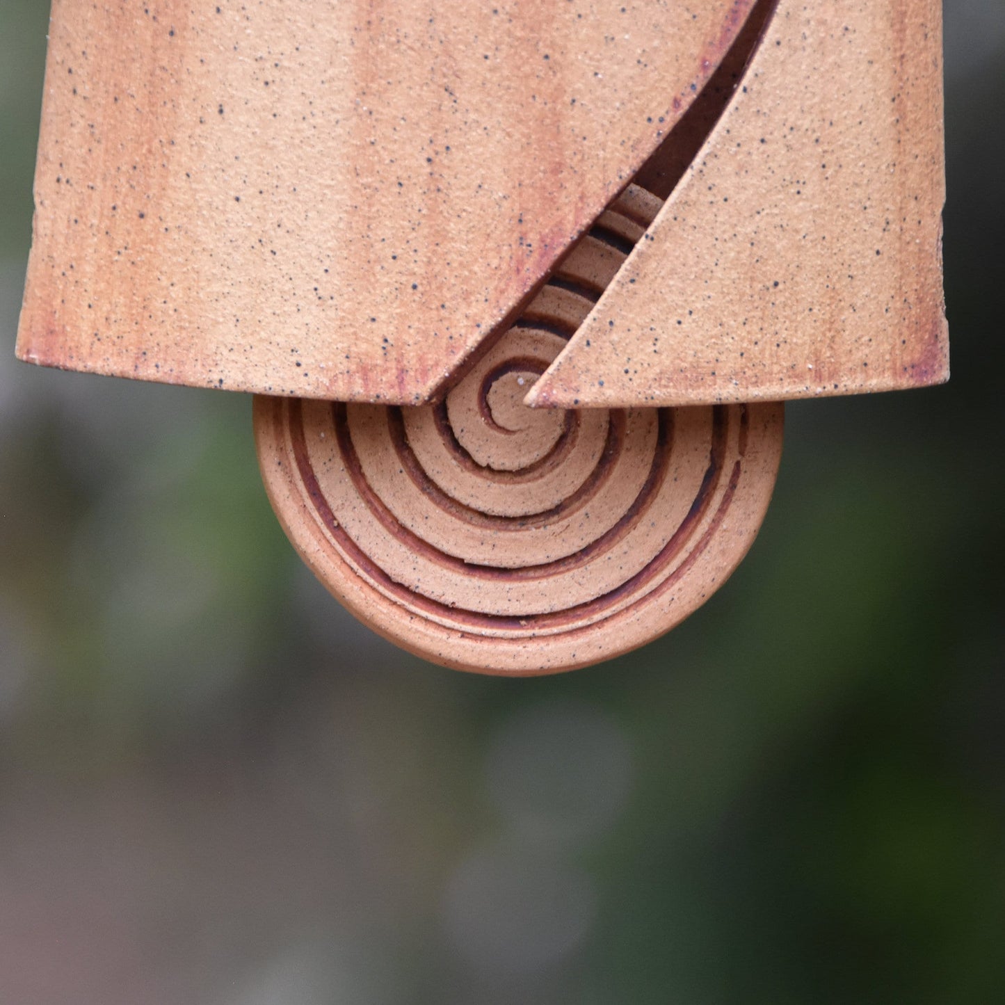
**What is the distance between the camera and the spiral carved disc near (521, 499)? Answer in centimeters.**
17.3 cm

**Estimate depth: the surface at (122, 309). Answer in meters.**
0.156 m

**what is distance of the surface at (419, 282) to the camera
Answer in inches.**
6.1 in

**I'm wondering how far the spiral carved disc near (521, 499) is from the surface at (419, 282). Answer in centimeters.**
2.9 cm

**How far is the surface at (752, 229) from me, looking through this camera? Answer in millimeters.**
152 mm

